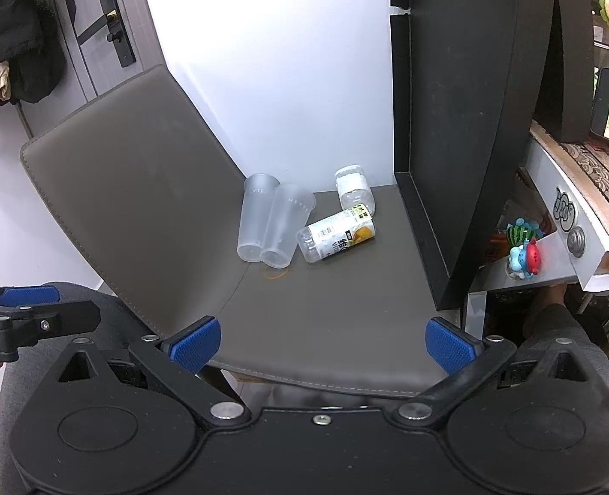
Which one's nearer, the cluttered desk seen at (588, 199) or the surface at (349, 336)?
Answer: the cluttered desk seen at (588, 199)
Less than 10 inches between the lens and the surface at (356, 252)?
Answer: no
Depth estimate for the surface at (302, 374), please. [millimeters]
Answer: approx. 364 millimeters
